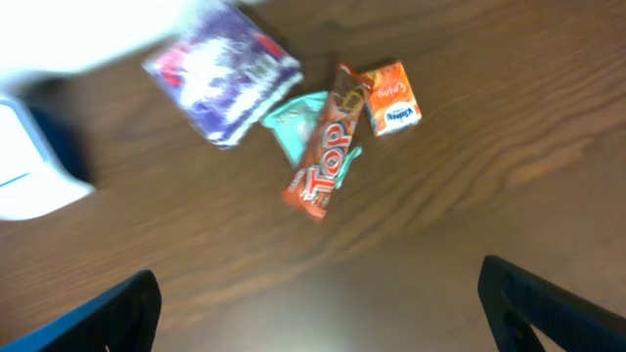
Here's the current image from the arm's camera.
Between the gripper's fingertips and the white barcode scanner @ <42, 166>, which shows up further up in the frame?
The white barcode scanner @ <42, 166>
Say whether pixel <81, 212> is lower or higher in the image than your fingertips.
Higher
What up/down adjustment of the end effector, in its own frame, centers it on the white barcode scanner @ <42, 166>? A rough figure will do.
6 cm down
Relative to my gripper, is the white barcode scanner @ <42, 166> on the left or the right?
Left
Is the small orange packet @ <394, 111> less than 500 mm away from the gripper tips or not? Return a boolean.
True
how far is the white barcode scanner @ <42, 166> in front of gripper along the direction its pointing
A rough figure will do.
23 cm
